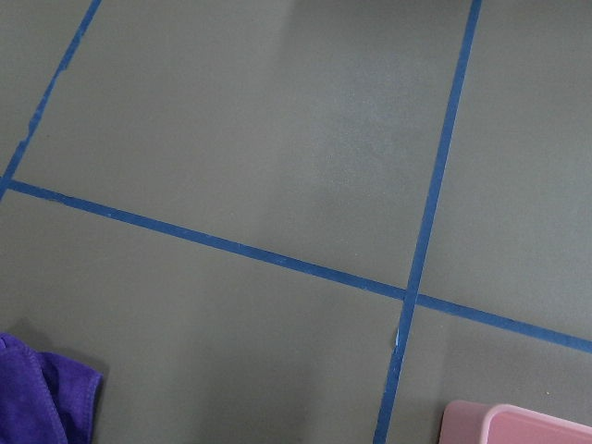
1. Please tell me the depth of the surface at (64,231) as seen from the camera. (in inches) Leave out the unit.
15.9
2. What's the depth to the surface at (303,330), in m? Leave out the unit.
0.378
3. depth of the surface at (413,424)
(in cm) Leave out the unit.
35.6
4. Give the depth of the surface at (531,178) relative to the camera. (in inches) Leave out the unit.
16.2
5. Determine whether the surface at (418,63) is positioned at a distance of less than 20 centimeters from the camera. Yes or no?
No.
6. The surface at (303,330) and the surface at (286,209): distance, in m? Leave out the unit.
0.113
